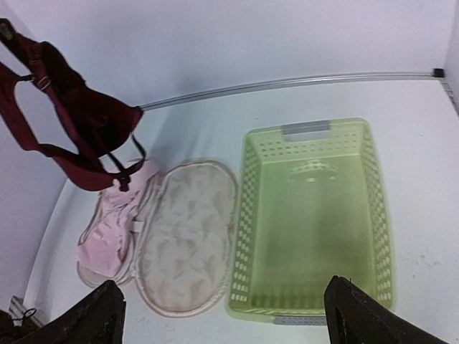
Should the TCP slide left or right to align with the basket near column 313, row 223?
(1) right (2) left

(1)

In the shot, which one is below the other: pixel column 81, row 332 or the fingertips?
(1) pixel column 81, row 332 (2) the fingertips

(1)

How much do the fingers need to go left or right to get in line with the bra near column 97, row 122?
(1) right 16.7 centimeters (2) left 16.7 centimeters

(2)

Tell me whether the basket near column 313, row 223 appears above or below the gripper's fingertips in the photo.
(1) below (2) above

(2)

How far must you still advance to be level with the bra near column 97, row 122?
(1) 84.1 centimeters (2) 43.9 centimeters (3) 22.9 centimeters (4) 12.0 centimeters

(3)

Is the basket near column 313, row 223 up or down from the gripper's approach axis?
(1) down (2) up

(1)

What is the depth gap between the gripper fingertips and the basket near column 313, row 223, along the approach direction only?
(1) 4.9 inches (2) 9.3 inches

(2)

